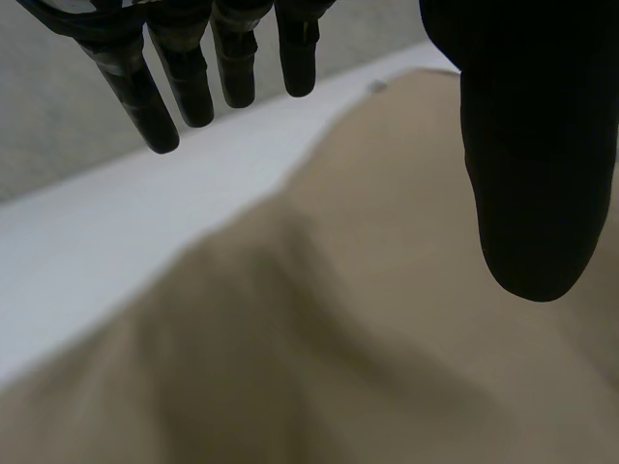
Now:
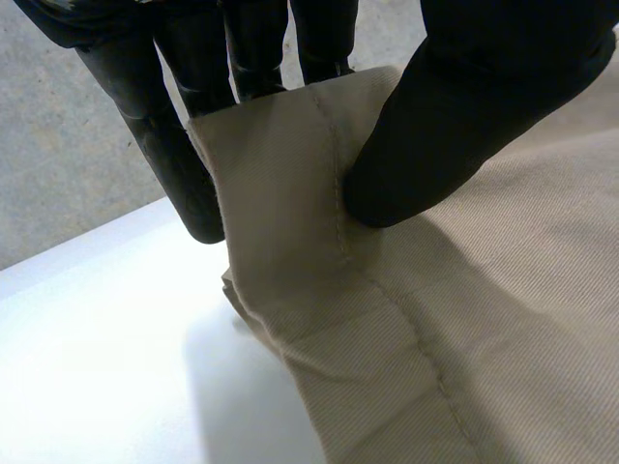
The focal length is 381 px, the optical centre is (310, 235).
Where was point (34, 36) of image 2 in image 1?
out of view
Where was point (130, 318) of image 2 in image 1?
[77, 296]
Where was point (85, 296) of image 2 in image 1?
[27, 276]
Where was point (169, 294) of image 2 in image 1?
[115, 274]
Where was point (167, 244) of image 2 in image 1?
[110, 227]
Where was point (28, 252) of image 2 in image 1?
out of view
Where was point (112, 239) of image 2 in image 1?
[50, 221]
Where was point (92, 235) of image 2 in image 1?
[27, 216]
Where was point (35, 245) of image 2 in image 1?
out of view
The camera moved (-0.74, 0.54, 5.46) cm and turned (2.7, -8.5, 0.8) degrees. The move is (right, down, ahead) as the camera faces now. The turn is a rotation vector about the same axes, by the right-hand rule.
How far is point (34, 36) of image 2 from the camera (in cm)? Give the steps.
Same point in image 1: out of view, so can't triangulate
Depth ≈ 51.9 cm
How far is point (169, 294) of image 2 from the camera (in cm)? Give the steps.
Same point in image 1: (115, 274)
Lens distortion: small
Without the rotation = (115, 274) rotated by (-2.7, 8.5, -0.8) degrees = (181, 292)
Parallax in x = 181 - 169 = 12 px
Pixels from centre = 181 - 310 = -129 px
Depth = (focal length · move right - pixels from centre · move ahead) / parallax = (381 · (-0.74) - (-129) · 5.46) / 12 = (-281.94 - (-704.34)) / 12 = 422.4 / 12 = 35.2 cm
